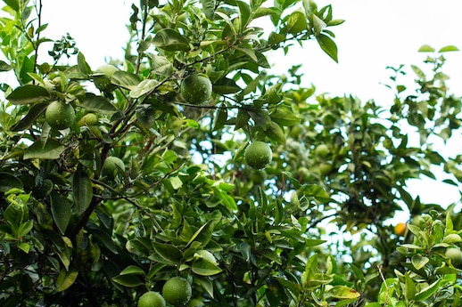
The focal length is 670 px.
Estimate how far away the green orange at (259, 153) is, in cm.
214.3
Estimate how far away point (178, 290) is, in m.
1.90
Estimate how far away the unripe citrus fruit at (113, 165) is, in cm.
218.6
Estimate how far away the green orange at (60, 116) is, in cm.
184.7
